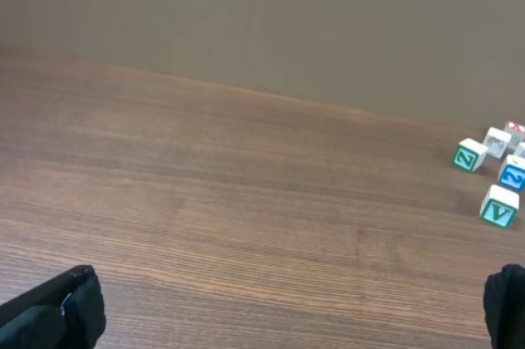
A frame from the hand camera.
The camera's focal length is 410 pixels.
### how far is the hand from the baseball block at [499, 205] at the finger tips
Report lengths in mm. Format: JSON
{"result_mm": 392}

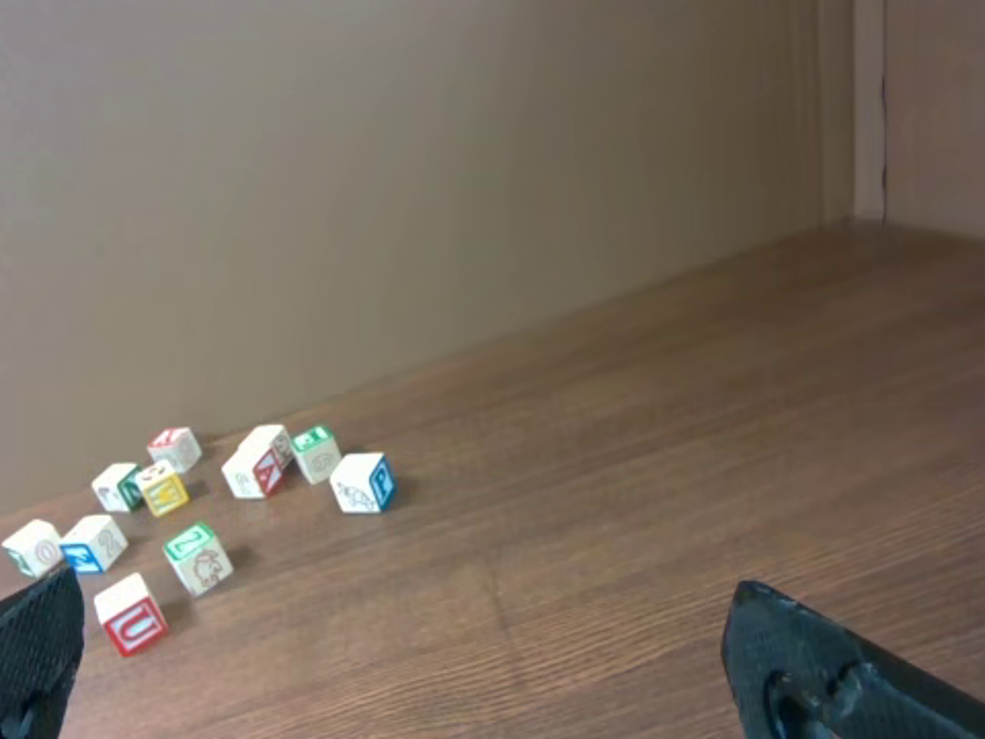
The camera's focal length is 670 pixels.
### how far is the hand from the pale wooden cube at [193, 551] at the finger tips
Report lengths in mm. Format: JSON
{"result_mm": 373}

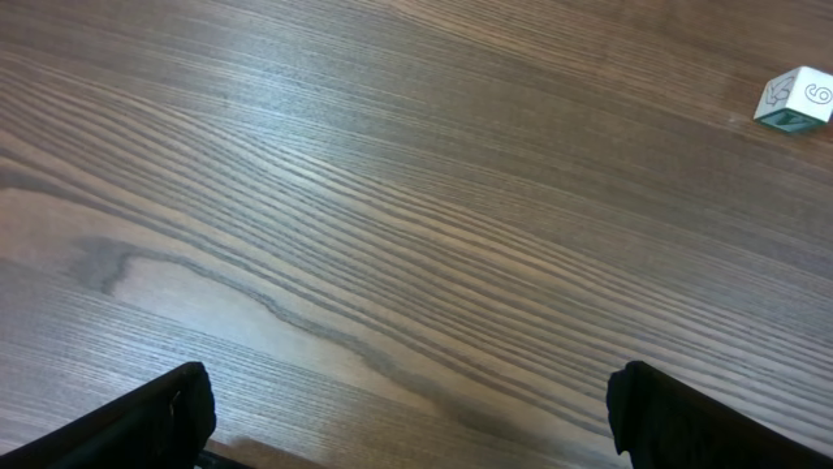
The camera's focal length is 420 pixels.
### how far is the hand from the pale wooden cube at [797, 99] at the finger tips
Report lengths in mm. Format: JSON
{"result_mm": 335}

